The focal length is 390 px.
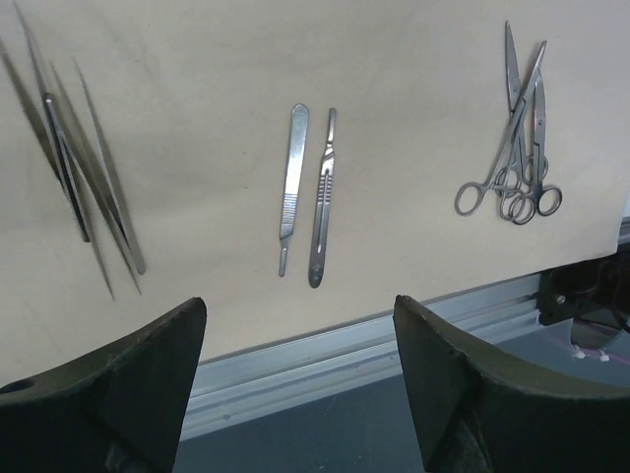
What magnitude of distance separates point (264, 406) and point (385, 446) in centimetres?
15.6

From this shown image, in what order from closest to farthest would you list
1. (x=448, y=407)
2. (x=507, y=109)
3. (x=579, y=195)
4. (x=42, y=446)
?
(x=42, y=446)
(x=448, y=407)
(x=507, y=109)
(x=579, y=195)

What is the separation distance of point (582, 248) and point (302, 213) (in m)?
0.298

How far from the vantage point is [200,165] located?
248 millimetres

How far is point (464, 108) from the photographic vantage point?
0.290m

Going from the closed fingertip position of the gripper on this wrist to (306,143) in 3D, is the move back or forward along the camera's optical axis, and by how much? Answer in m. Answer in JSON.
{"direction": "forward", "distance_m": 0.116}

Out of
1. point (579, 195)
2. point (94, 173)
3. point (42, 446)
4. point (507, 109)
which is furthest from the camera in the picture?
point (579, 195)

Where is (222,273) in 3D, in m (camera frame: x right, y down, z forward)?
(-0.072, 0.025, 0.280)

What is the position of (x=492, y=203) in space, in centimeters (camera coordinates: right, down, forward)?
(14.8, -3.1, 33.1)

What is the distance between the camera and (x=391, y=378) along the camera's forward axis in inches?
14.68

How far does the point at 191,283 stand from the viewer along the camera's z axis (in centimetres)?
27.5

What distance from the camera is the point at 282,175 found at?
0.267 meters

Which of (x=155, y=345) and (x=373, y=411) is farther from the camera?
(x=373, y=411)

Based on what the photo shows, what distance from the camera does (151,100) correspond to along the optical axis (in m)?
0.226

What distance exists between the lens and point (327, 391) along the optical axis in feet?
1.161

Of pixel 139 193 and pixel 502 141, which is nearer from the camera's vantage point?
pixel 139 193

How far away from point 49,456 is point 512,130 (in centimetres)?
33.7

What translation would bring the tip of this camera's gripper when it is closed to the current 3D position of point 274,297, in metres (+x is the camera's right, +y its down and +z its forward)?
(-0.029, 0.020, 0.152)

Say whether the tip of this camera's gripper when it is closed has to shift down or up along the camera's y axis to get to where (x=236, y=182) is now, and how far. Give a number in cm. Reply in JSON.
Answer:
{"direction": "up", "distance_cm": 6.3}

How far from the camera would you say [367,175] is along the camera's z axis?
0.286m

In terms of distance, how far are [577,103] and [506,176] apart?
0.086 m

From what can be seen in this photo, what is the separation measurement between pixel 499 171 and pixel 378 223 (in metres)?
0.114

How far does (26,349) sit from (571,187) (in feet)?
1.501

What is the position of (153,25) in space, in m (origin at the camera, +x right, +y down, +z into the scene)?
(-0.095, -0.120, 0.213)

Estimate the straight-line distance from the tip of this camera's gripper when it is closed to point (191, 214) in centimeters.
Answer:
14.1

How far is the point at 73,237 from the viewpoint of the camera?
0.791ft

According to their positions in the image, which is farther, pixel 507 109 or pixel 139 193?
pixel 507 109
